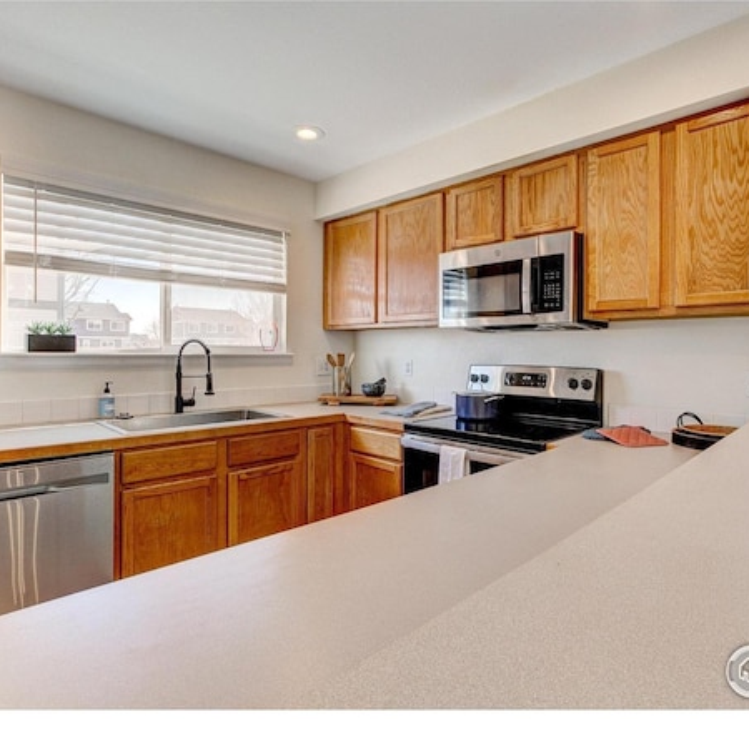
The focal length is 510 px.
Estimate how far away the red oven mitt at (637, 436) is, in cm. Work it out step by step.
Endpoints: (603, 438), (664, 438)
True size: about 23.0 cm
Size in pixels = 664 - 603 = 61 px
Depth = focal length * true size / size in pixels = 510 * 23.0 / 61 = 192.3 cm
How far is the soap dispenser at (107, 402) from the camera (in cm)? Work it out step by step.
Endpoints: (106, 381), (106, 418)
True size: about 19.4 cm
Size in pixels = 418 - 381 = 37 px
Depth = focal length * true size / size in pixels = 510 * 19.4 / 37 = 267.4 cm
